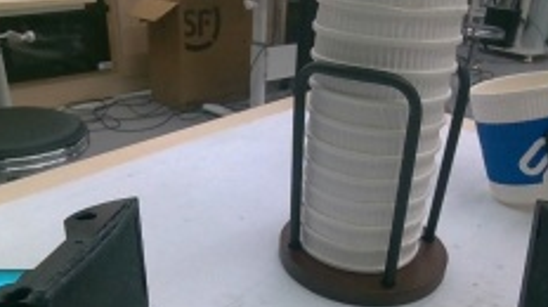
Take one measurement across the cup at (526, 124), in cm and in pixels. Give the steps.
Physical size ≈ 10.6 cm
Opposite edges: (526, 74), (526, 204)
Apparent size = 204 - 74 = 130 px
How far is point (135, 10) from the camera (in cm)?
250.9
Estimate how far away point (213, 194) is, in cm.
40.8
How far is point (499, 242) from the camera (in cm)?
36.9
